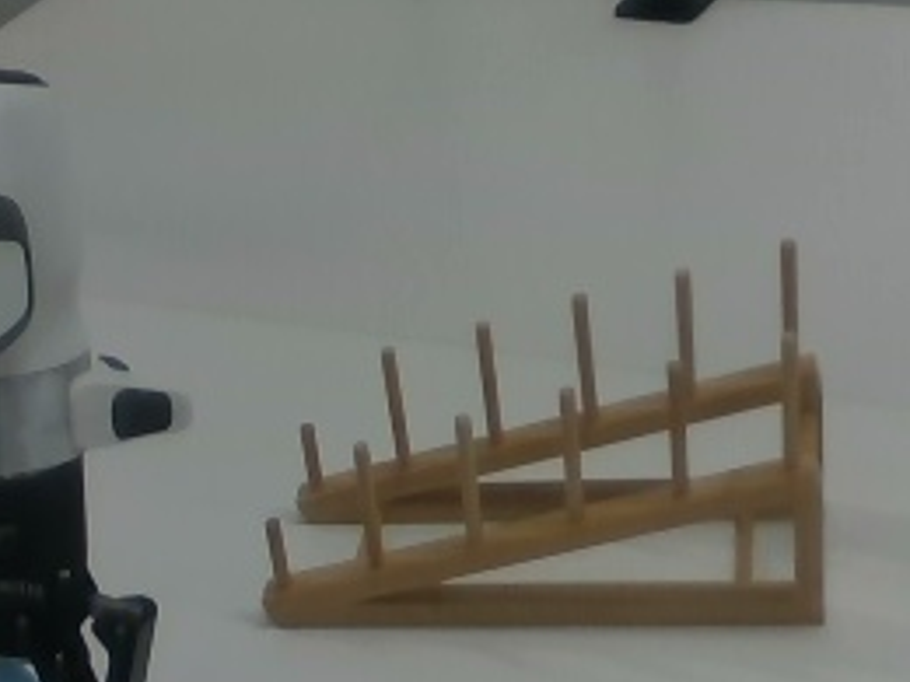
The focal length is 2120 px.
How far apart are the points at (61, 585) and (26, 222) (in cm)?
18.0
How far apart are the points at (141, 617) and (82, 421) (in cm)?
10.2
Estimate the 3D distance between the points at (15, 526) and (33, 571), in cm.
2.5
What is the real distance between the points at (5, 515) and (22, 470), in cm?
2.2
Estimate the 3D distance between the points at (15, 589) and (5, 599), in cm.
0.9
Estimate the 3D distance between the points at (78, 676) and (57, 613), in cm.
3.8
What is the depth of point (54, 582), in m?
1.002
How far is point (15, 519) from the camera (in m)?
0.973
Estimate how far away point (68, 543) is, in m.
0.995
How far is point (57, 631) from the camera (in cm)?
100.9
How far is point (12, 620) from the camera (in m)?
1.005
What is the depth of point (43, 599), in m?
1.006
